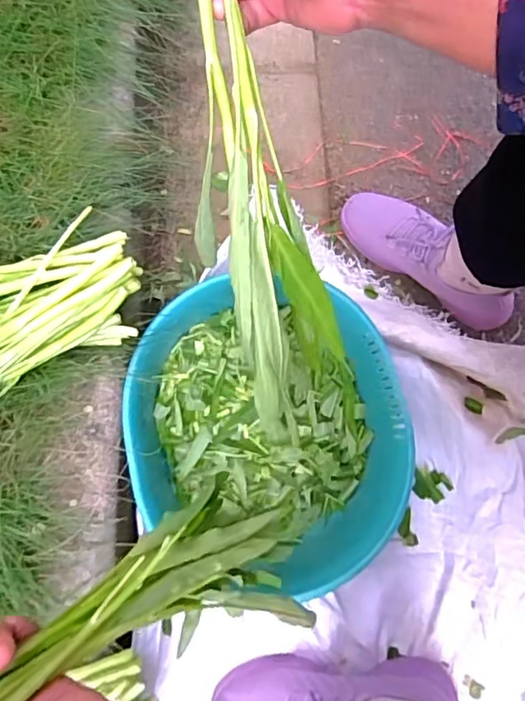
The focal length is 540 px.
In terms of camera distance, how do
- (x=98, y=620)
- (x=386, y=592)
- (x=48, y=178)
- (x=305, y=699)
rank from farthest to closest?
(x=386, y=592) > (x=305, y=699) > (x=48, y=178) > (x=98, y=620)

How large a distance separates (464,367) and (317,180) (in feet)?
1.04

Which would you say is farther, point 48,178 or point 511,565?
point 511,565

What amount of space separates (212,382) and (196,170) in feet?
0.95

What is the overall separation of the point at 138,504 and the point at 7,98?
48.9 centimetres

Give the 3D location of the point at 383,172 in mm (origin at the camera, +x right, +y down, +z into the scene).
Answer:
(178, -271, 749)

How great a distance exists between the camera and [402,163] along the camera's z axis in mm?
749

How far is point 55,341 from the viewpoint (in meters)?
0.52

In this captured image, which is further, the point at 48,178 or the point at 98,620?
the point at 48,178

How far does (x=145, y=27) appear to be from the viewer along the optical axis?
623 mm

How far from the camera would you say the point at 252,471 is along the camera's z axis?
663mm

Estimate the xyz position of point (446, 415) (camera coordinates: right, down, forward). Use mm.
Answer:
(215, 58, 672)

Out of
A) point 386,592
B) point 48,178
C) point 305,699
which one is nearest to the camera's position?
point 48,178

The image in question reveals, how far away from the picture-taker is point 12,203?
22.65 inches

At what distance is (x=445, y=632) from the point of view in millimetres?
689

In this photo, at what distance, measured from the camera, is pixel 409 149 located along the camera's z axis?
748mm

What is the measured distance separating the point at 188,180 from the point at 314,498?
0.43m

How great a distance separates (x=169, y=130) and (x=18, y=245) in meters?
0.30

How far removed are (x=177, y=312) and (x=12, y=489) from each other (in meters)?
0.22

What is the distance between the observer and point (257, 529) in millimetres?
406

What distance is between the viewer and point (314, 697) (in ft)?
2.04

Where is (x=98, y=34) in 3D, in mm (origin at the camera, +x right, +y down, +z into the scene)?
(-200, -385, 576)

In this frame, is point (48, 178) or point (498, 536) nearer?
point (48, 178)
